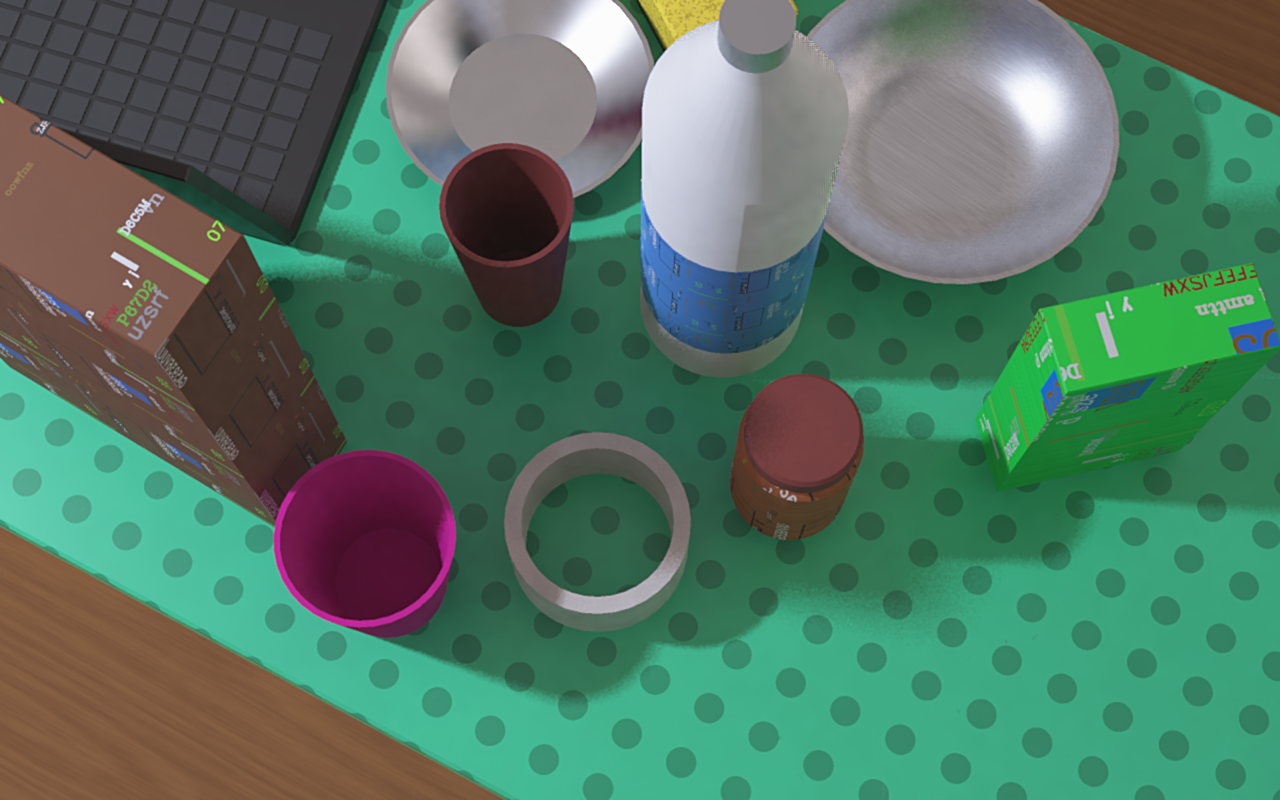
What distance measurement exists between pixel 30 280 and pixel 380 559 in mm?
303

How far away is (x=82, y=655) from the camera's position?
190.9cm

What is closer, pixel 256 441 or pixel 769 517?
pixel 256 441

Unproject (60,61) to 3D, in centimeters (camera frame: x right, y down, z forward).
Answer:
(-32.2, -18.8, 106.9)

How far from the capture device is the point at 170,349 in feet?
2.418

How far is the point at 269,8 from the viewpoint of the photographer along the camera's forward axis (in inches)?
42.53

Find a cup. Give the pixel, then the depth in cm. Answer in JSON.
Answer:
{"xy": [510, 225], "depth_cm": 101.9}

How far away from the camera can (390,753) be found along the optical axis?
188.1 cm

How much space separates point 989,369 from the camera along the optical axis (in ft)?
3.382

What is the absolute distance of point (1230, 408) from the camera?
1025 mm

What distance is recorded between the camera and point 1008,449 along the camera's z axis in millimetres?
967

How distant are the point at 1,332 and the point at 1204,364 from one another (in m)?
0.559

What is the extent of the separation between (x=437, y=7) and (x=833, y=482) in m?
0.366

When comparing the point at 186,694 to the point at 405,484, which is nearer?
the point at 405,484

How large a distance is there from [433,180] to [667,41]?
0.501 feet

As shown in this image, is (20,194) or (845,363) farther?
(845,363)

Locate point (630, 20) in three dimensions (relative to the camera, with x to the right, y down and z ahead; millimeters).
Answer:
(-5, -210, 1066)

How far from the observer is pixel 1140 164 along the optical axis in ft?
3.501
